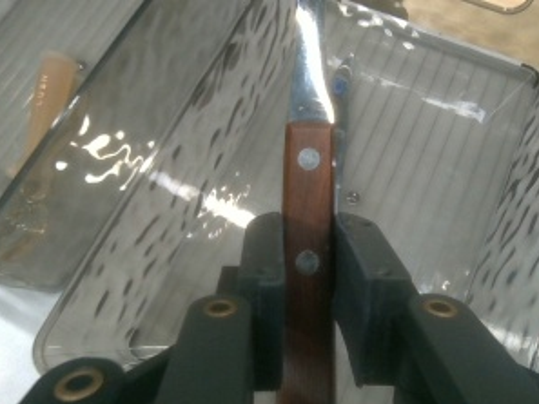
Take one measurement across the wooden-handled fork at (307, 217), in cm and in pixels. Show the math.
Actual span ≈ 1.1 cm
Edge pixels: (284, 217), (333, 217)
Apparent span = 333 − 284 = 49 px
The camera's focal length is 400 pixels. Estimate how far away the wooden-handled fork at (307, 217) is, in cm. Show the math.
Depth = focal length × actual span / apparent span = 400 × 1.1 / 49 = 9.0 cm
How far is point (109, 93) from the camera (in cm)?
17.9
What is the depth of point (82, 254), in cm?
21.5
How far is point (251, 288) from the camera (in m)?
0.067
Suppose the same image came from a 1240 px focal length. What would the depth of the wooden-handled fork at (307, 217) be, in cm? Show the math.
Depth = focal length × actual span / apparent span = 1240 × 1.1 / 49 = 27.8 cm
